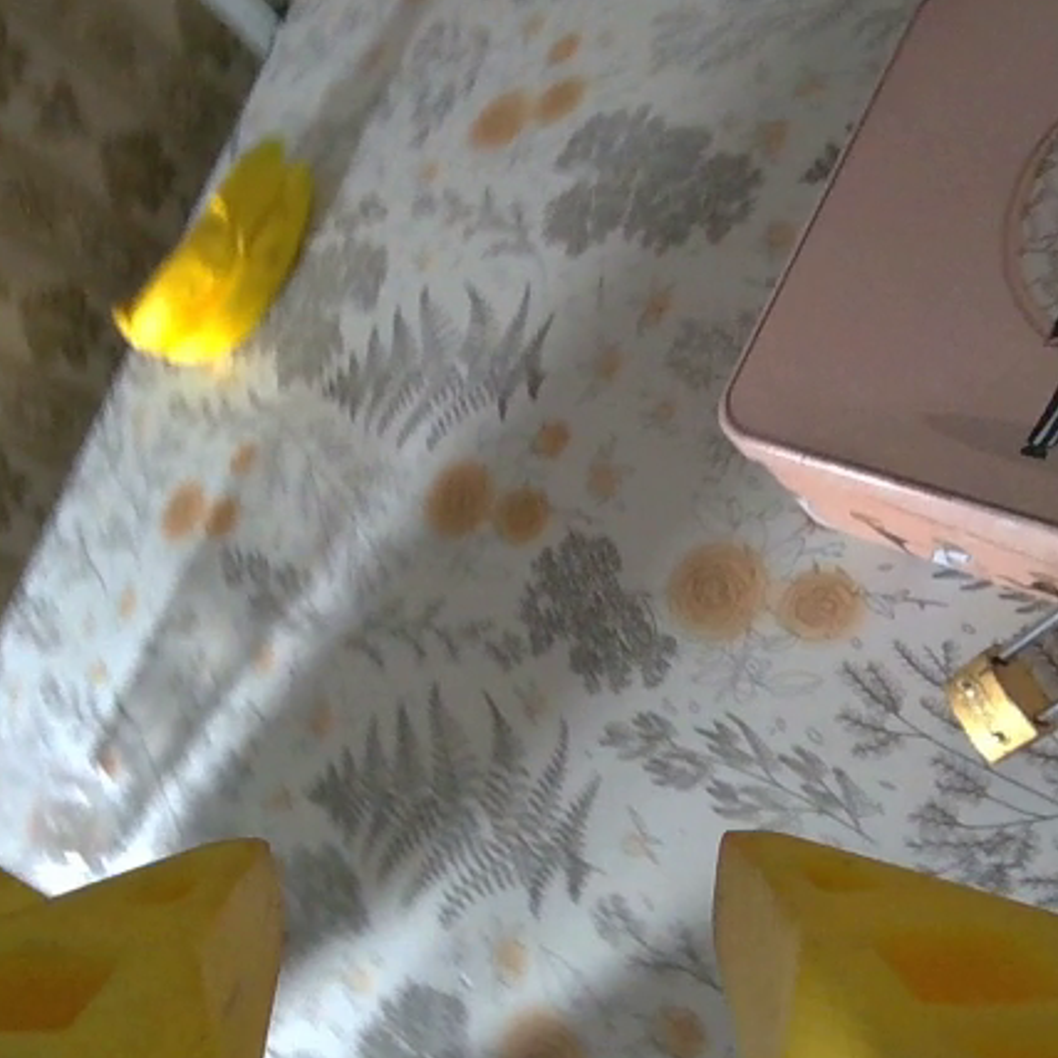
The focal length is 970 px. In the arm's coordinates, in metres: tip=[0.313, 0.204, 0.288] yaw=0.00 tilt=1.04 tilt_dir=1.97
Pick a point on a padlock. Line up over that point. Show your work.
Padlock: pixel (1036, 677)
Going straight down, the gripper lands at: (979, 963)
Gap right in the image ≈ 0.038 m
Gap up in the image ≈ 0.084 m
Image right, in the arm's axes = (cos(yaw), sin(yaw)) = (cos(0.00), sin(0.00)) = (1.000, 0.000)
Image up, in the arm's axes = (-sin(yaw), cos(yaw)) = (0.000, 1.000)
Move = gap right × image right + gap up × image up = 0.038 × (1.000, 0.000) + 0.084 × (0.000, 1.000) = (0.038, 0.084) m
Target = tip + move = (0.313, 0.204) + (0.038, 0.084) = (0.351, 0.288) m
Distance to move = √(0.038² + 0.084²) = 0.092 m
Lined up to begin with (within 0.02 m)? 0.092 ≥ 0.02, so no
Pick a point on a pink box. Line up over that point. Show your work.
Pink box: pixel (925, 320)
Going straight down, the gripper lands at: (979, 963)
Gap right in the image ≈ 0.039 m, ignoring height (the point only appears left of the landing spot because of the viewpoint)
Gap up in the image ≈ 0.171 m
Image right, in the arm's axes = (cos(yaw), sin(yaw)) = (cos(0.00), sin(0.00)) = (1.000, 0.000)
Image up, in the arm's axes = (-sin(yaw), cos(yaw)) = (0.000, 1.000)
Move = gap right × image right + gap up × image up = 0.039 × (1.000, 0.000) + 0.171 × (0.000, 1.000) = (0.039, 0.171) m
Target = tip + move = (0.313, 0.204) + (0.039, 0.171) = (0.352, 0.375) m
Distance to move = √(0.039² + 0.171²) = 0.175 m
Lined up to begin with (within 0.02 m)? 0.175 ≥ 0.02, so no
